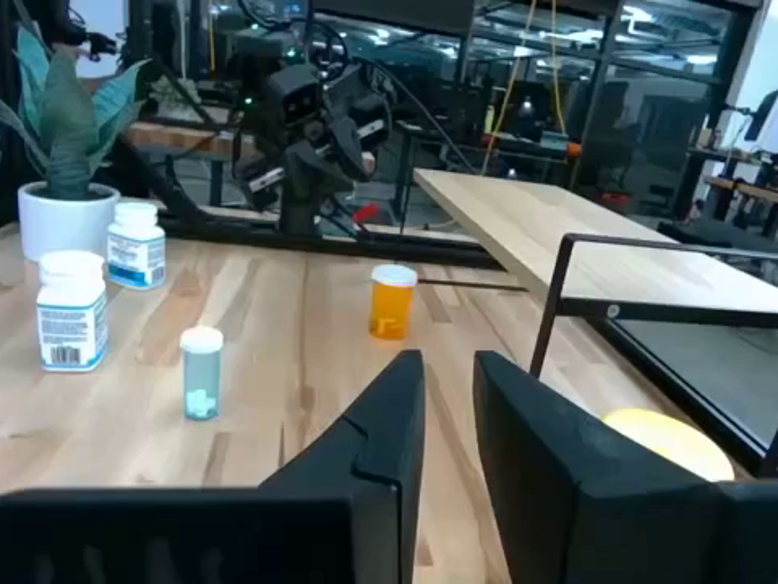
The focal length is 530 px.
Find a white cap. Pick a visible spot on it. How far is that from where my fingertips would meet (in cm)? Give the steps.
Where the fingertips would meet: pixel (459, 379), depth ~ 10.9 cm
White cap: pixel (203, 338), depth ~ 35.9 cm
Ahead = object depth - fingertip depth = 35.9 - 10.9 = 25.0 cm
Right of the fingertips ~ -15.0 cm
Down from the fingertips ~ 1.5 cm
Straight-line distance = sqrt(ahead**2 + right**2 + down**2) = sqrt(25.0**2 + (-15.0)**2 + 1.5**2) = 29.2 cm
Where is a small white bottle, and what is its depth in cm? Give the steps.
Location: (133, 232)
Edges: (136, 203), (136, 287)
Apparent size = 287 - 203 = 84 px
Physical size ~ 8.8 cm
Depth = focal length * physical size / apparent size = 530 * 8.8 / 84 = 55.5 cm
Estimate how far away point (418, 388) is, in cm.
8.7
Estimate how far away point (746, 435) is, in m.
0.440
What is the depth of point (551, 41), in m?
3.282
